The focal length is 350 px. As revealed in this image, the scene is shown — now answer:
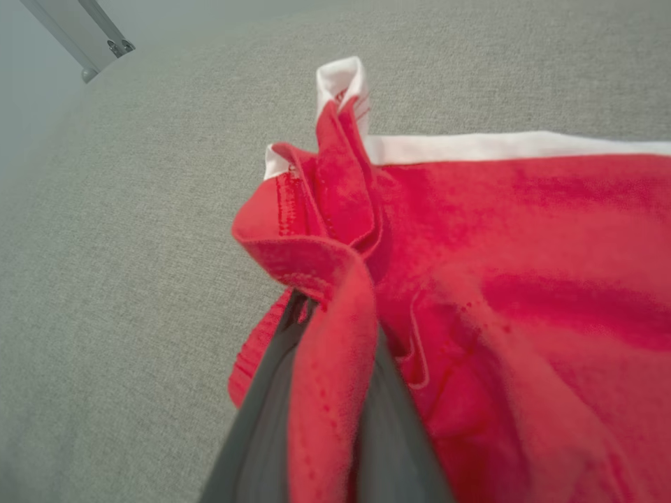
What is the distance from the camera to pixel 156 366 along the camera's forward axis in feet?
0.62

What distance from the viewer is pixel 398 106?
219 mm

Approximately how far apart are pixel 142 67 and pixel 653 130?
0.48 m

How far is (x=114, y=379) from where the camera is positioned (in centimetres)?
19.5

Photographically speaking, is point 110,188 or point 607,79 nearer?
point 607,79

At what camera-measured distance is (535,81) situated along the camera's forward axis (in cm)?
19.7

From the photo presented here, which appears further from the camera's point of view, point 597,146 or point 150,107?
point 150,107

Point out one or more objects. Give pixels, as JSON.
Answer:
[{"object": "garment", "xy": [531, 245]}]

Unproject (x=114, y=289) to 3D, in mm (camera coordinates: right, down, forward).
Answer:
(-154, 27, 228)

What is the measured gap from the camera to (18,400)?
21.5 cm

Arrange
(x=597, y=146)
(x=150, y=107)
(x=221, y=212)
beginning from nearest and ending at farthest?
(x=597, y=146) → (x=221, y=212) → (x=150, y=107)

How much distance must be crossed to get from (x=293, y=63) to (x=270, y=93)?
0.04 m

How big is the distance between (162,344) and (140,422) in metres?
0.04

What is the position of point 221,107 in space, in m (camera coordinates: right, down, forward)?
(-0.099, -0.125, 0.289)

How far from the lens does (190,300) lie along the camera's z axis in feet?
0.66

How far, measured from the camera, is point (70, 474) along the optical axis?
181mm

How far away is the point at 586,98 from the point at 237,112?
23.3cm

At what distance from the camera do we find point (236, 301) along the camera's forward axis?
0.19 m
